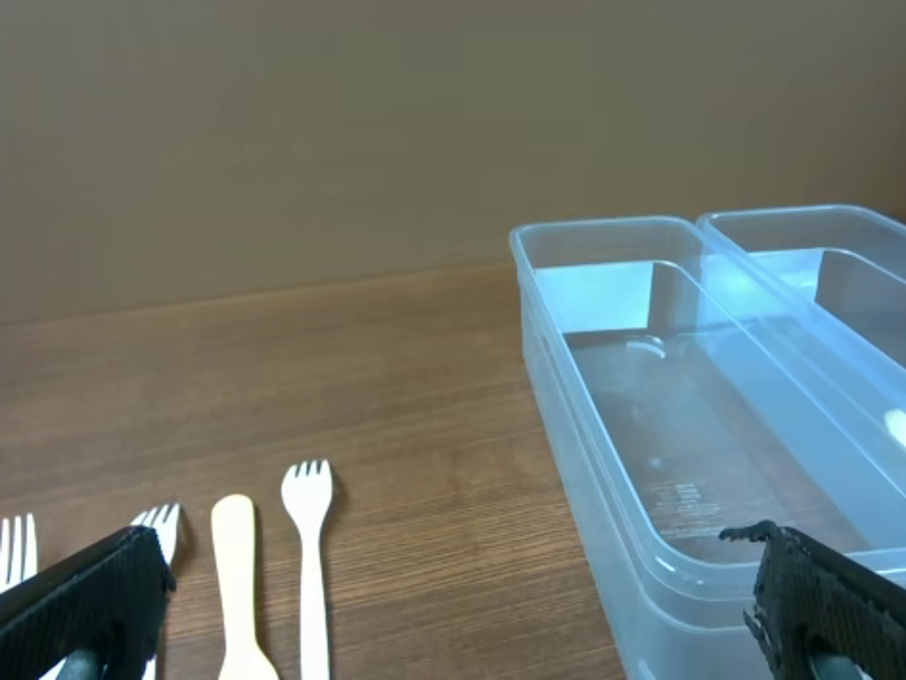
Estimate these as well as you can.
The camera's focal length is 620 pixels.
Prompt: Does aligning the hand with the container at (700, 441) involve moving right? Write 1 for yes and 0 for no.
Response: 1

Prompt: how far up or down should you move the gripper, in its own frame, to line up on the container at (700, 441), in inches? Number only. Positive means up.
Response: -6.1

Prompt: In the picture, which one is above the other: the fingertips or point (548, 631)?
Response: the fingertips

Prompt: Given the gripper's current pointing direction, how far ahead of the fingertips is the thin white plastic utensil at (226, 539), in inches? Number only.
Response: 6.9

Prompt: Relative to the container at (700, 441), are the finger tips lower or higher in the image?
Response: lower

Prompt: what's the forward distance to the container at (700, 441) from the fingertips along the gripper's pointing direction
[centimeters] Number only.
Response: 24.5

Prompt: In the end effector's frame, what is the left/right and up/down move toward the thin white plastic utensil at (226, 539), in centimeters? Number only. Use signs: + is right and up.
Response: [-12.5, -16.7]

